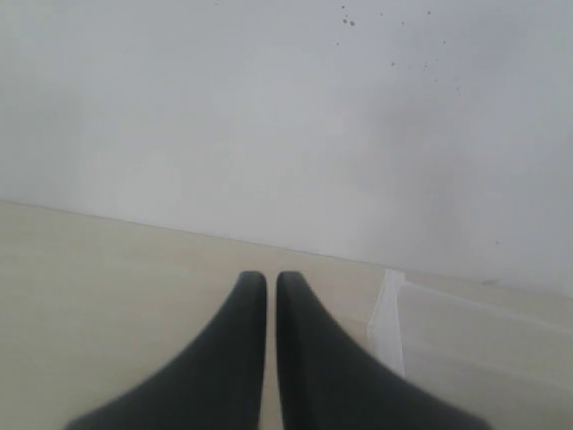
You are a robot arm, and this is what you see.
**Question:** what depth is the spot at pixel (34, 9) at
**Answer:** 0.522 m.

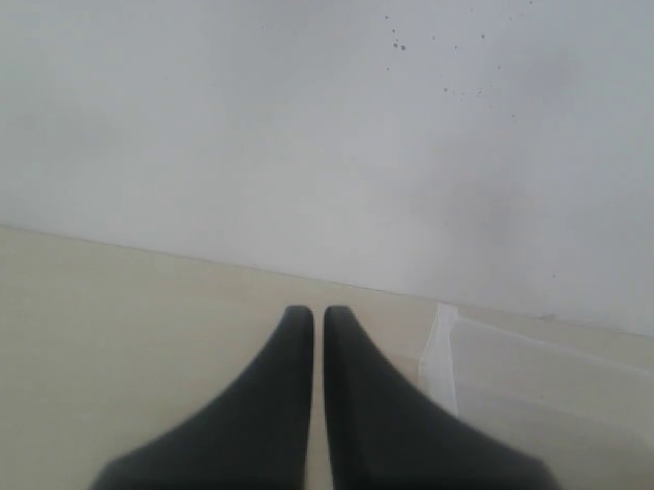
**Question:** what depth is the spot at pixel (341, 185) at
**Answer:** 0.550 m.

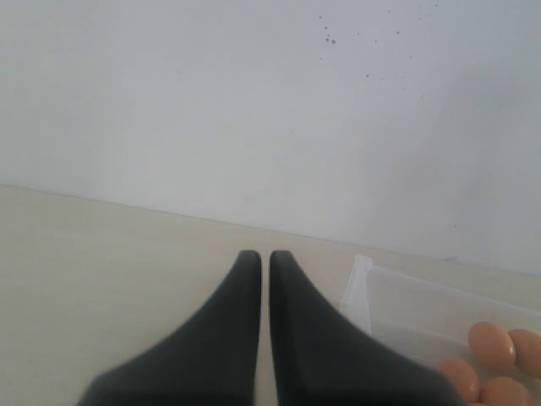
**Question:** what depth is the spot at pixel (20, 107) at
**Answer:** 0.611 m.

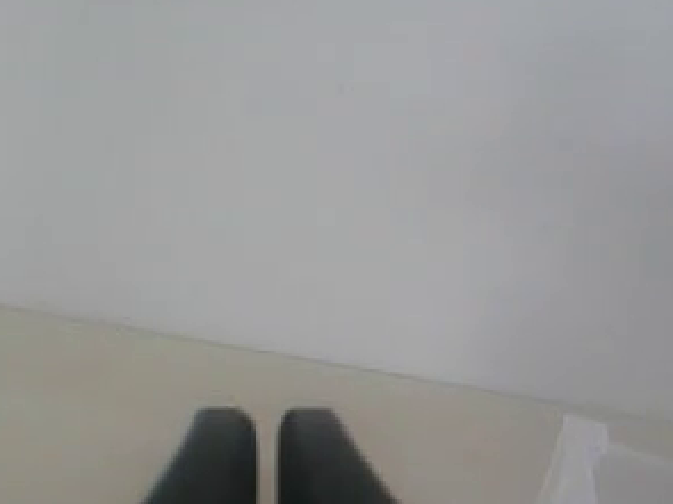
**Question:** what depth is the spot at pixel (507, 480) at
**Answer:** 0.537 m.

